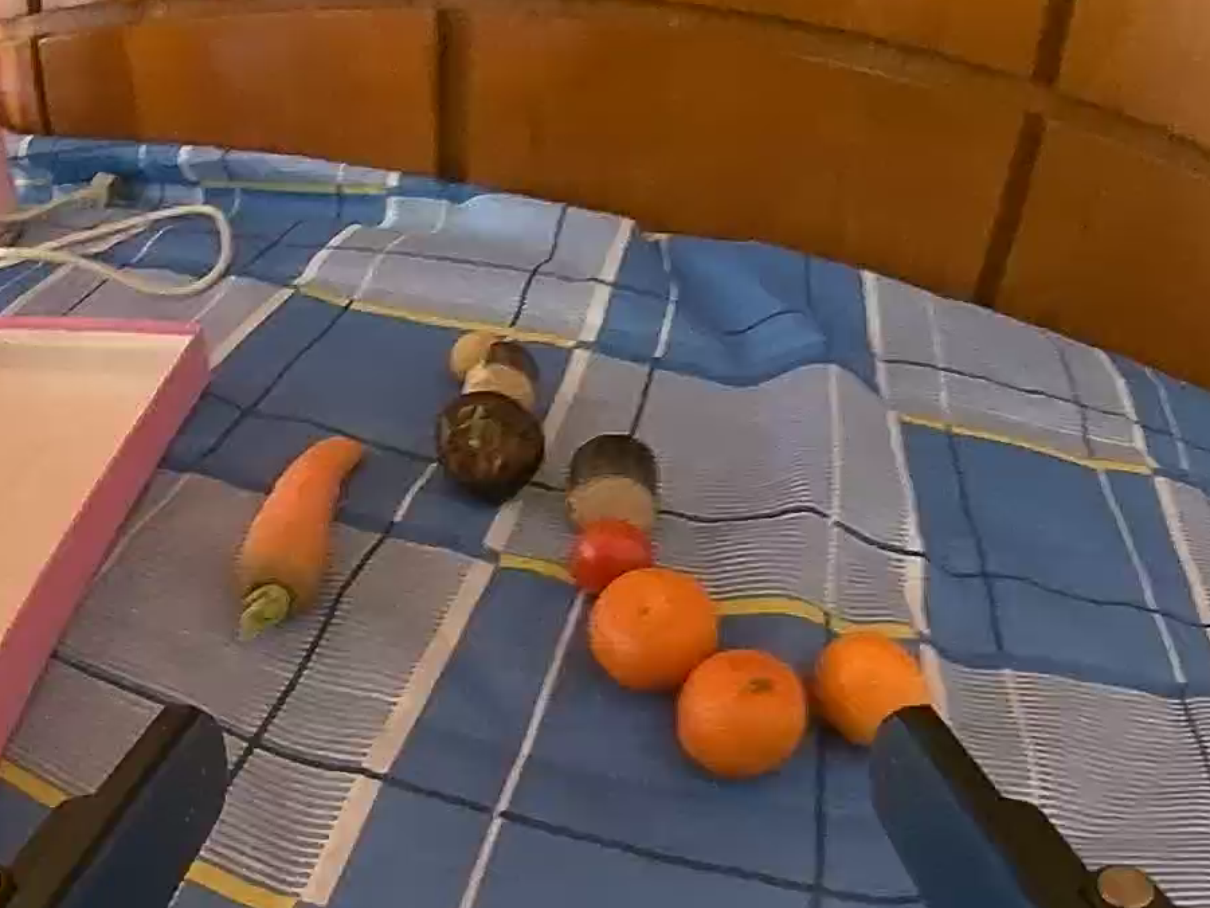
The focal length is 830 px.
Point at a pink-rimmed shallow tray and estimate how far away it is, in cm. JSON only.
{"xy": [16, 421], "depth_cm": 34.2}
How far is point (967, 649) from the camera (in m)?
0.28
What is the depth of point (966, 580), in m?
0.31
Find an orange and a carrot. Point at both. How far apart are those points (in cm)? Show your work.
Orange: pixel (650, 626), depth ≈ 25.3 cm
Carrot: pixel (285, 541), depth ≈ 27.5 cm
Difference across the image ≈ 12.5 cm
Depth difference = 27.5 − 25.3 = 2.2 cm
Total distance = √(difference across the image² + depth difference²) = √(12.5² + 2.2²) = 12.7 cm
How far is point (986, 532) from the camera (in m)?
0.34
